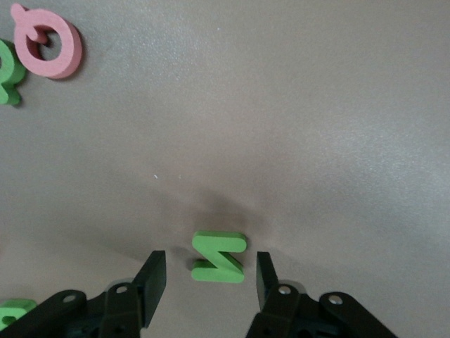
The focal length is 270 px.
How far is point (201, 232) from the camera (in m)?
0.16
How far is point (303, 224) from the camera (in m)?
0.16
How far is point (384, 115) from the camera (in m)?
0.15
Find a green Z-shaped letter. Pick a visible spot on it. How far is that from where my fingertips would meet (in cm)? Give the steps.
Where the fingertips would meet: at (210, 275), depth ≈ 16.4 cm
Green Z-shaped letter: at (214, 244), depth ≈ 16.1 cm
Ahead = object depth - fingertip depth = 16.1 - 16.4 = -0.3 cm
Right of the fingertips ≈ 0.3 cm
Down from the fingertips ≈ -1.9 cm
Total distance = sqrt(ahead^2 + right^2 + down^2) = sqrt((-0.3)^2 + 0.3^2 + (-1.9)^2) = 1.9 cm
